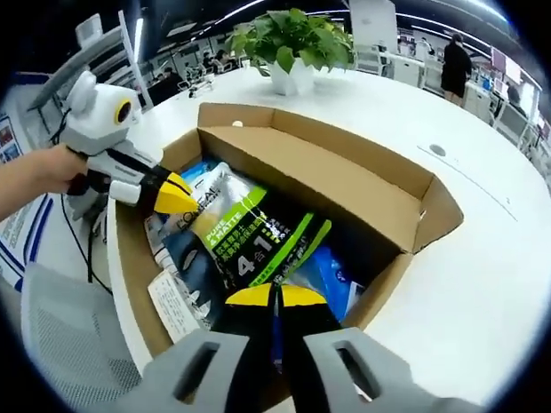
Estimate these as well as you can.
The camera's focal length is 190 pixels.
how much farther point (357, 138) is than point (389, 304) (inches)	3.7
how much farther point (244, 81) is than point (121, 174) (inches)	27.9
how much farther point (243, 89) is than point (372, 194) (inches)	21.5
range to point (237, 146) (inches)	7.1
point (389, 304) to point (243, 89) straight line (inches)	34.1
